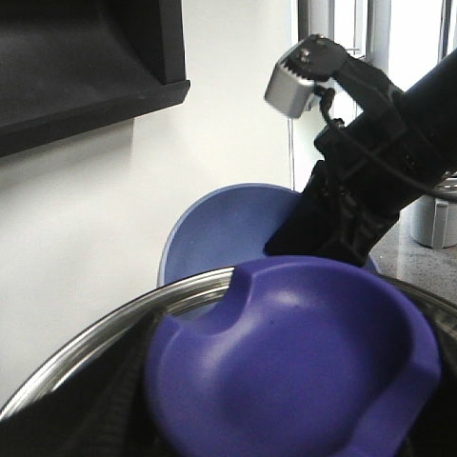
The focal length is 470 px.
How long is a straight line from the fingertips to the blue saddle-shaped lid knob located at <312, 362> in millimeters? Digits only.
21
